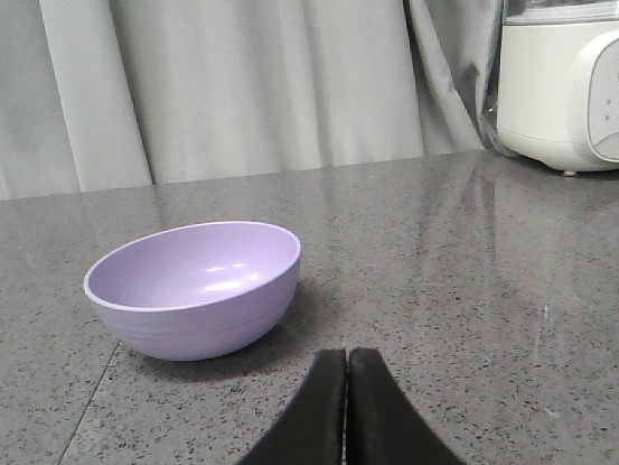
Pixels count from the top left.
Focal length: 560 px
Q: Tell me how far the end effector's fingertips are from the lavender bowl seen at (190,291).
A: Roughly 12.0 inches.
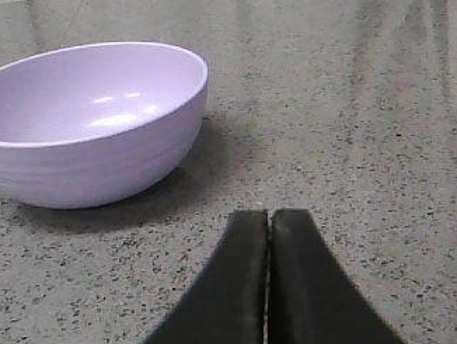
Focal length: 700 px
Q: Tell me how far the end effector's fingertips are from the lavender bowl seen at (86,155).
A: Roughly 8.3 inches.
